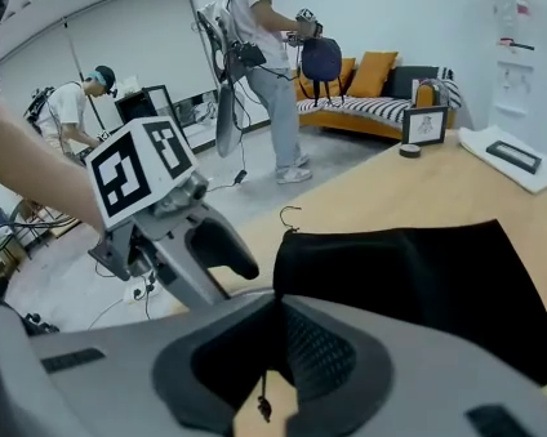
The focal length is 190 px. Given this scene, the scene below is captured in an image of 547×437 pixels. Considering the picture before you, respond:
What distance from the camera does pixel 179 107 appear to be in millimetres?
2392

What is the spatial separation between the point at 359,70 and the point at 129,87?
2.73 m

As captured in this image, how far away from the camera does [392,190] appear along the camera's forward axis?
339mm

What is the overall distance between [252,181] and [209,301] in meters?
1.47

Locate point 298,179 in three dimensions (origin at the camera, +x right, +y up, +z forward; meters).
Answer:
(0.179, 0.277, 1.361)

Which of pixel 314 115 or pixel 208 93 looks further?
pixel 208 93

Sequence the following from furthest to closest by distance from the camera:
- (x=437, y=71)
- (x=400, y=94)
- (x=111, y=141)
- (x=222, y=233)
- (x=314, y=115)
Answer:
(x=314, y=115) > (x=400, y=94) > (x=437, y=71) > (x=222, y=233) > (x=111, y=141)

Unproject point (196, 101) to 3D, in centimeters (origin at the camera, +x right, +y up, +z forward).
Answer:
(-114.0, 169.2, 245.4)

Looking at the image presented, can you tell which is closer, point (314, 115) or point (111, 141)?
point (111, 141)

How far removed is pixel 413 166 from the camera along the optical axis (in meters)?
0.38

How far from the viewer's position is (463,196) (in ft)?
0.88

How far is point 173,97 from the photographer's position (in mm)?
2267

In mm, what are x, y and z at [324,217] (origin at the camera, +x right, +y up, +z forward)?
(90, 2, 336)

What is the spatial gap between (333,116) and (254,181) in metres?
0.93

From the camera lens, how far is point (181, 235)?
0.16 metres

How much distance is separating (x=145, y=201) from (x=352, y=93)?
79.78 inches

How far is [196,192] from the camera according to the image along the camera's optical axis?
0.18 m

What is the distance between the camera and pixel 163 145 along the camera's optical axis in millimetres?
142

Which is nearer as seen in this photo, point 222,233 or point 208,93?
point 222,233

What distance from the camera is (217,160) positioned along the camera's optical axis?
7.332 feet

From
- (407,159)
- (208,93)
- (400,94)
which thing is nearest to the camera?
(407,159)

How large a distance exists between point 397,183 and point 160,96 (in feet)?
9.11

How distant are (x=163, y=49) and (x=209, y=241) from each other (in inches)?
123.56
